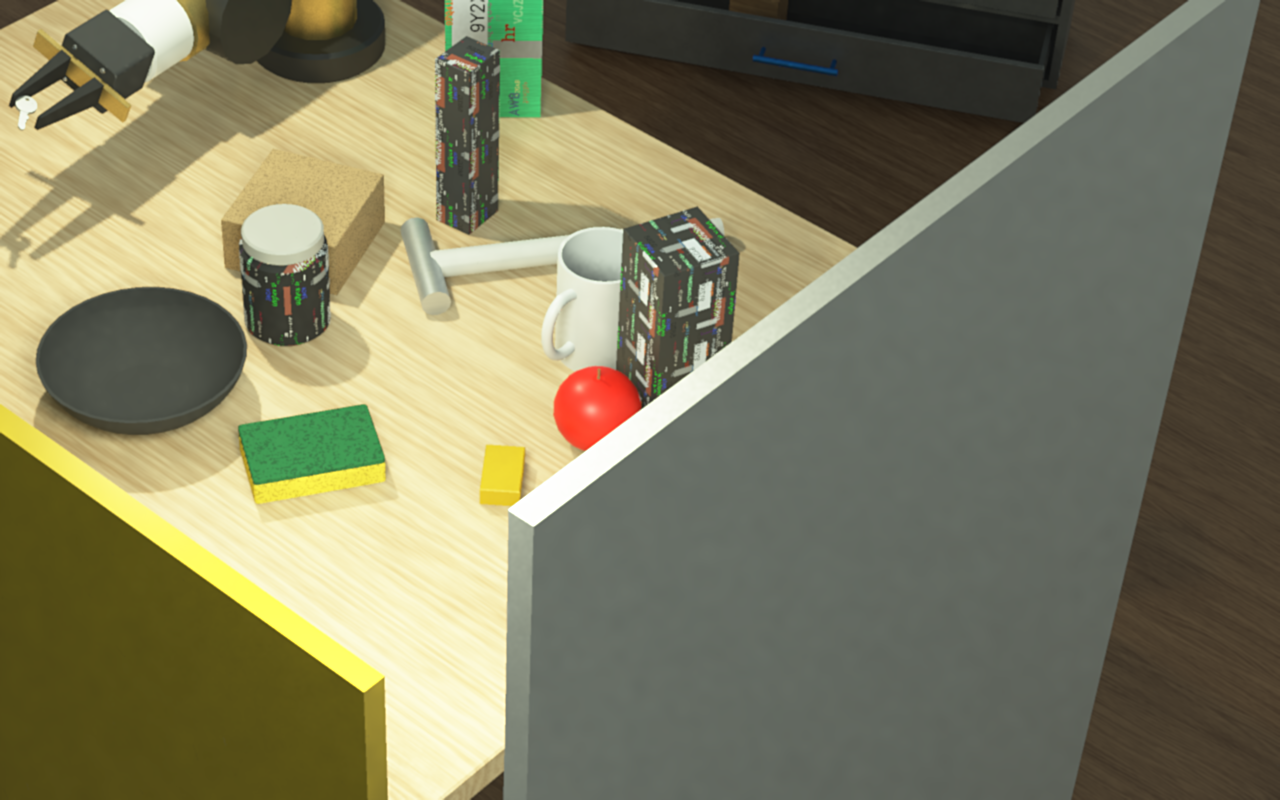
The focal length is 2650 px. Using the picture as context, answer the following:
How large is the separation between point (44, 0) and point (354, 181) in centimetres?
202.5

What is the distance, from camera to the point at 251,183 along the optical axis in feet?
7.951

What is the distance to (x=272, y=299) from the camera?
2.300 metres

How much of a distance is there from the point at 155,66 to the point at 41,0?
194.4 centimetres

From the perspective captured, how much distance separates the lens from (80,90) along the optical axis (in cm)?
237.8

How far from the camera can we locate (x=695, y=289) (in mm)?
2178

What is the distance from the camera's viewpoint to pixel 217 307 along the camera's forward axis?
2305 mm

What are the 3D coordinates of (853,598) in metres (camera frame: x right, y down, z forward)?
(0.160, 0.149, 1.985)

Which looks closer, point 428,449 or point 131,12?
point 428,449

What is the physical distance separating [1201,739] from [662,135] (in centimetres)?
135.9

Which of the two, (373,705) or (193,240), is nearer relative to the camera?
(373,705)

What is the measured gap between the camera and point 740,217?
251.1 centimetres

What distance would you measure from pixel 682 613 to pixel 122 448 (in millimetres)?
670

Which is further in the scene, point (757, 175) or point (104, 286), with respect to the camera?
point (757, 175)

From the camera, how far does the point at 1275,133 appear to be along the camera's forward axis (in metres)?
4.157

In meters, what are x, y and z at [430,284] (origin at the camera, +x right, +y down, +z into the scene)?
(-0.188, -0.103, 2.375)

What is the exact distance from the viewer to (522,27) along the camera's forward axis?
2.544 metres
